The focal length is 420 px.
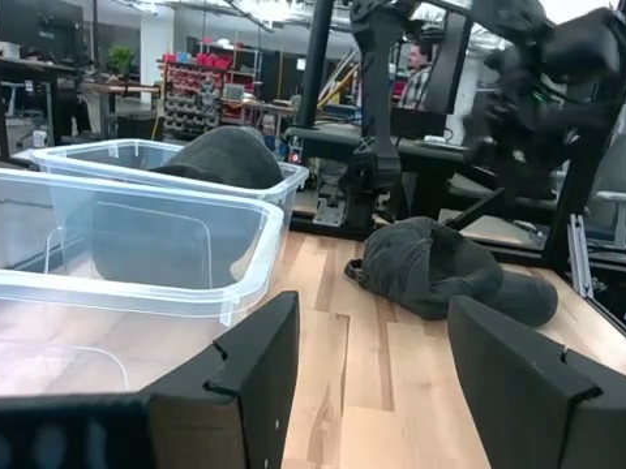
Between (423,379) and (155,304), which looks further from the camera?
(423,379)

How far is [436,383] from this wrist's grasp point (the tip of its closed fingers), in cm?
34.4

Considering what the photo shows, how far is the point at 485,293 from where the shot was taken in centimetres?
50.1

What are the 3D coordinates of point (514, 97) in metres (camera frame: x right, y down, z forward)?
(0.241, -0.164, 0.488)

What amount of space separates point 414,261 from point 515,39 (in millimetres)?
294

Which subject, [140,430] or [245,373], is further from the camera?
[245,373]

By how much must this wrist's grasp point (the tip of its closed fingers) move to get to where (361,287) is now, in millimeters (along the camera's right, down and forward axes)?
(52, 54, 480)

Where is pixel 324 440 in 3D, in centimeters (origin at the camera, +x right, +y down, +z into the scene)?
(0.9, 16.3, 33.0)

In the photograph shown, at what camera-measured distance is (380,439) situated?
336 mm

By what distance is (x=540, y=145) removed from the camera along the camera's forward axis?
0.483 metres

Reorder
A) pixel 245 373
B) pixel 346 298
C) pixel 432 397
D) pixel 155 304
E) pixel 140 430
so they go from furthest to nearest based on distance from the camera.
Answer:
pixel 346 298 → pixel 432 397 → pixel 155 304 → pixel 245 373 → pixel 140 430

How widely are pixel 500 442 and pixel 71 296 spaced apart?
0.191 meters

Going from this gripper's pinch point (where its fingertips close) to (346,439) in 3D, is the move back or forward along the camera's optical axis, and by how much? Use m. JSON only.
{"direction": "forward", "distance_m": 0.225}

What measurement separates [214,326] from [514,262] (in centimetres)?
68.1

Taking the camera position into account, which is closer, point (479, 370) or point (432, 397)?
point (479, 370)

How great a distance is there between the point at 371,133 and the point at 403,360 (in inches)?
15.16

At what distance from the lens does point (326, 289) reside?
0.574 m

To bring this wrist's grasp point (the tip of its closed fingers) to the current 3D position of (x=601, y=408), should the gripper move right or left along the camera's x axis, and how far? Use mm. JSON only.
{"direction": "right", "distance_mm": 22}

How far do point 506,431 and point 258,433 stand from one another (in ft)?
0.153

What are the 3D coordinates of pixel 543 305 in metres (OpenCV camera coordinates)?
(0.296, 0.091, 0.521)

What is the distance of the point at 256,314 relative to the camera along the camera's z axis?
89 millimetres

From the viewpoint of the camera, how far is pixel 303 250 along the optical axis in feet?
2.291

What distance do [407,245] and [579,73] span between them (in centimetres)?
28.5

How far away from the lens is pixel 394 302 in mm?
556

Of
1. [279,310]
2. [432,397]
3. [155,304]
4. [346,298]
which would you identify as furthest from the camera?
[346,298]

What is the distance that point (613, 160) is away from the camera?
176.0cm

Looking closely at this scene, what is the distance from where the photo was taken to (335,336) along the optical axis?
470 millimetres
